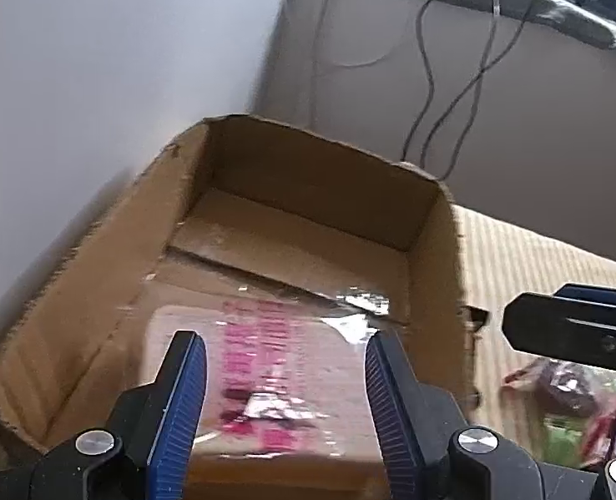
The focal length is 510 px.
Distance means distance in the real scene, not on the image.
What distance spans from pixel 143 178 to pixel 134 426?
18.8 centimetres

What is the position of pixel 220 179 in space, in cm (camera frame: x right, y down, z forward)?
(-6.2, -5.0, 36.0)

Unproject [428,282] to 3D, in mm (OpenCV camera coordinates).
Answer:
(73, 20, 304)

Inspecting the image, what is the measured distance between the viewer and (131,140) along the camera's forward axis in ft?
0.96

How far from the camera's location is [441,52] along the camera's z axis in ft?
2.16

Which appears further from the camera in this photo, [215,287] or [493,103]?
[493,103]

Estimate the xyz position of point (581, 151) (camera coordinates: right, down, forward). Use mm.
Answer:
(420, -143, 696)

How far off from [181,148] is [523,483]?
267mm

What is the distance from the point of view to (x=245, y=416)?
0.19 meters

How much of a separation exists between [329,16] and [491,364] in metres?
0.53

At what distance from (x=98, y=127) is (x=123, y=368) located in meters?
0.12

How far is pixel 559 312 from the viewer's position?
145 millimetres

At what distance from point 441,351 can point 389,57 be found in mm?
540

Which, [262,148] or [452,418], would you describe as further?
[262,148]

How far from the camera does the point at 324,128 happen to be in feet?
2.48

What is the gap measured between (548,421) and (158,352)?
21.3cm

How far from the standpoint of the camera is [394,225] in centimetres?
35.5

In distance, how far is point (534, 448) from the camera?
0.26 metres

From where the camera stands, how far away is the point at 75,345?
0.680 ft

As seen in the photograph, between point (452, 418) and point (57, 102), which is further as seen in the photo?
point (57, 102)

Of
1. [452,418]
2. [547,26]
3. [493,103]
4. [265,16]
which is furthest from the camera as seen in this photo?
[493,103]

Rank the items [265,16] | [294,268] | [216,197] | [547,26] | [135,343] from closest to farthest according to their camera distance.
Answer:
[135,343], [294,268], [216,197], [265,16], [547,26]

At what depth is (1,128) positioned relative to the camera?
155 mm
